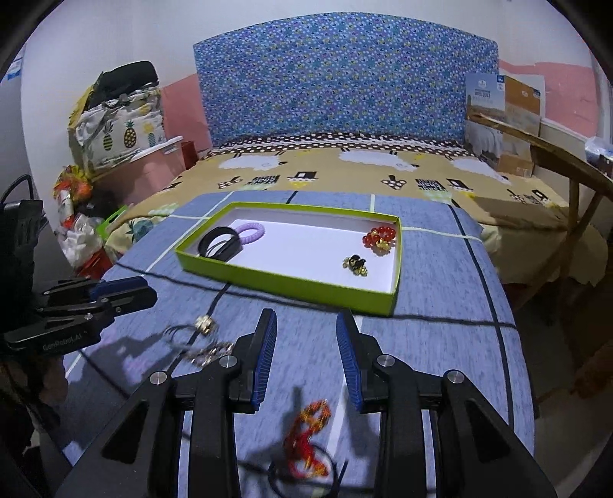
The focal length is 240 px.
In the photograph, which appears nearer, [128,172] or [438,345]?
[438,345]

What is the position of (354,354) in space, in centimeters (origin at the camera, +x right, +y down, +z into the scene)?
(1.9, 3.7, 8.3)

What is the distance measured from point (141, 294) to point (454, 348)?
27.8cm

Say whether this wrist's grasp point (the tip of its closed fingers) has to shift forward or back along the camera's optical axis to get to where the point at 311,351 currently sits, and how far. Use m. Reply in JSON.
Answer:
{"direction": "forward", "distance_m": 0.069}

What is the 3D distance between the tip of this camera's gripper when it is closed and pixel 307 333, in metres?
0.09

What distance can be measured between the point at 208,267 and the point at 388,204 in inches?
12.43

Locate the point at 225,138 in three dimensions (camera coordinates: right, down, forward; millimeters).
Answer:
(-538, -807, 1395)

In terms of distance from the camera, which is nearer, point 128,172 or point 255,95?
point 128,172

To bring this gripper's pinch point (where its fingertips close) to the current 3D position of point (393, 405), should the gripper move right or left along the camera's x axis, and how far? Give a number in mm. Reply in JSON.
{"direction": "right", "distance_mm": 25}

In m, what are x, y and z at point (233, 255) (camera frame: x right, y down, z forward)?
(-0.099, -0.003, 0.318)

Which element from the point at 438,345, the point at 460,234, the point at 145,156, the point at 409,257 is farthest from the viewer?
the point at 145,156

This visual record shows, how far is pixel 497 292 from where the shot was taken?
215mm

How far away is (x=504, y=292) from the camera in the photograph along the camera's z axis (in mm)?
215

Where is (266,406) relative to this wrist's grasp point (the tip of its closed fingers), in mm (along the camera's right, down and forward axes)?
(-32, 82, 29)

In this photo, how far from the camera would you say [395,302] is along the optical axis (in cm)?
23.1

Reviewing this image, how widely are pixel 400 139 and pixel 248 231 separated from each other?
1207mm

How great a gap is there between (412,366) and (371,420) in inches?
2.34

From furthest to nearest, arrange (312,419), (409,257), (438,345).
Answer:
1. (409,257)
2. (438,345)
3. (312,419)

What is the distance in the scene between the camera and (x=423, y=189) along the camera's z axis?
62.7cm

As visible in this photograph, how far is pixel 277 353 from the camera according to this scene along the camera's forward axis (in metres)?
0.20

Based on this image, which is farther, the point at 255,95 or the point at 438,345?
the point at 255,95

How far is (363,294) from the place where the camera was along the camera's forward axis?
211mm

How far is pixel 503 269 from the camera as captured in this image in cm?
48.6

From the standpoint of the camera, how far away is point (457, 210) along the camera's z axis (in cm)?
37.4

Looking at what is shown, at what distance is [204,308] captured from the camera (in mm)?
245

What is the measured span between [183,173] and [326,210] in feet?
3.26

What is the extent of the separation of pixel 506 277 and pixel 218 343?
731 mm
